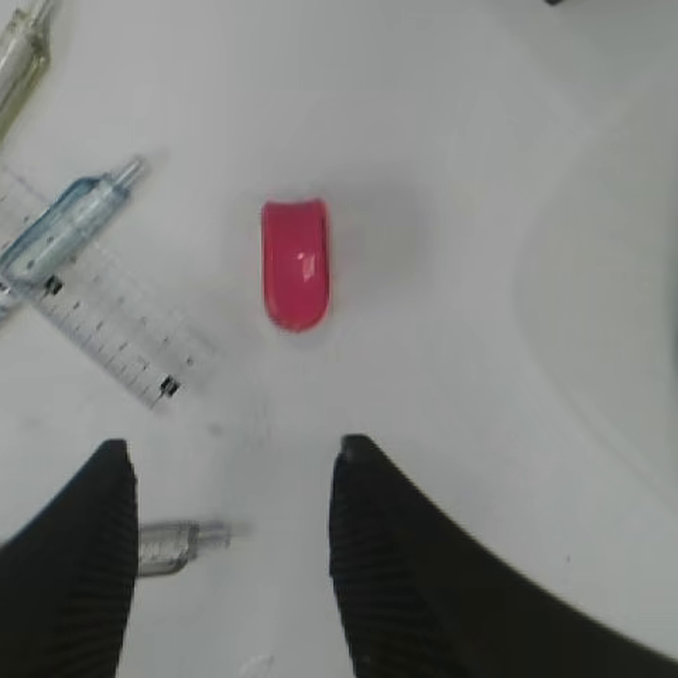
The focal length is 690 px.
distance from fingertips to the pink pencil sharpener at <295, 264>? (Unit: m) About 0.087 m straight-line.
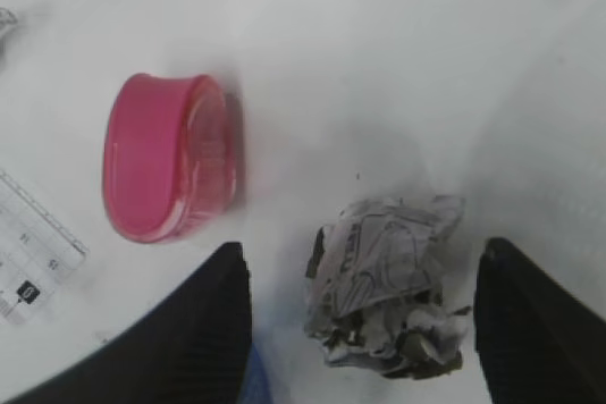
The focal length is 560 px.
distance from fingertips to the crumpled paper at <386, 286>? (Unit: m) About 0.008 m straight-line.
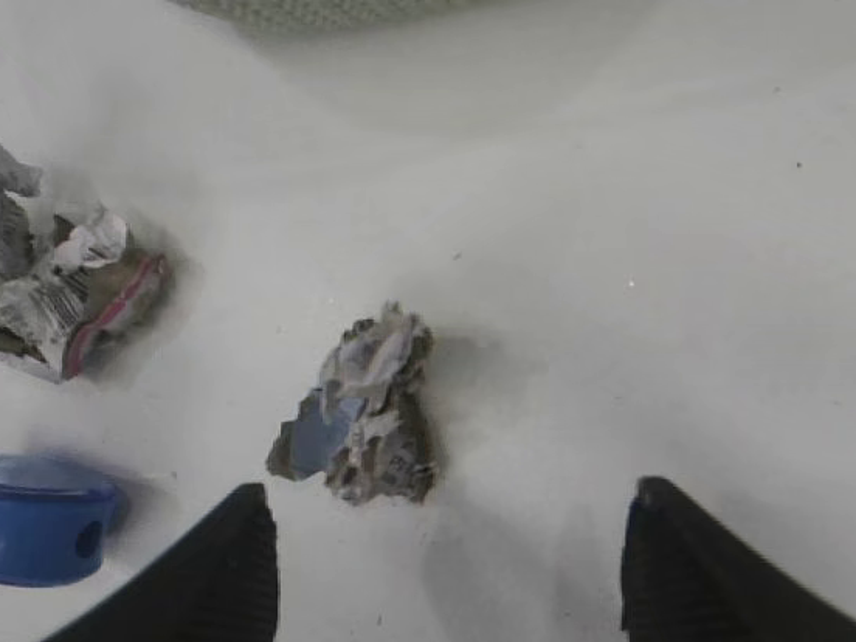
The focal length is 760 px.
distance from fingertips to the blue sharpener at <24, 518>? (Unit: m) About 0.086 m straight-line.
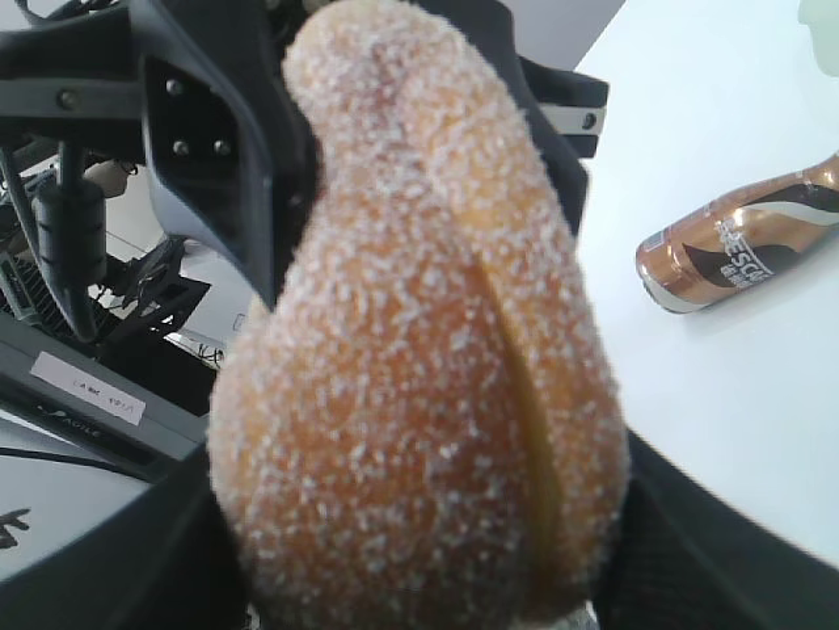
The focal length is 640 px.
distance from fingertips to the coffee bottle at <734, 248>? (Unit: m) About 0.337 m straight-line.
